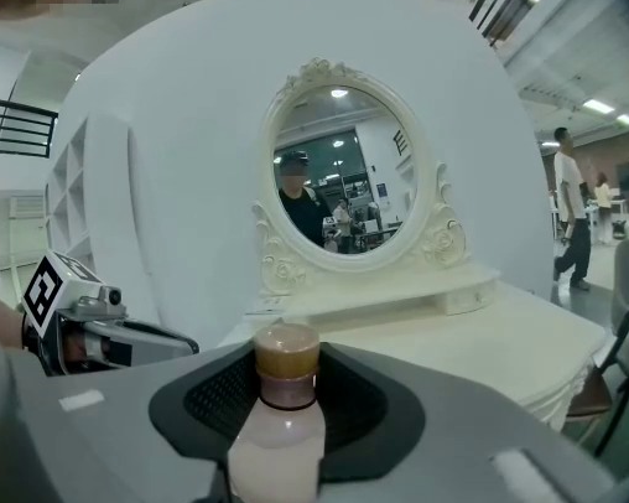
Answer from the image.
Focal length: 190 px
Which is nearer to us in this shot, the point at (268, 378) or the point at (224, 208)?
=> point at (268, 378)
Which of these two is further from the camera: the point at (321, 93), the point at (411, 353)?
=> point at (321, 93)
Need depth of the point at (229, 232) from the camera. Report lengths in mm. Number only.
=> 628
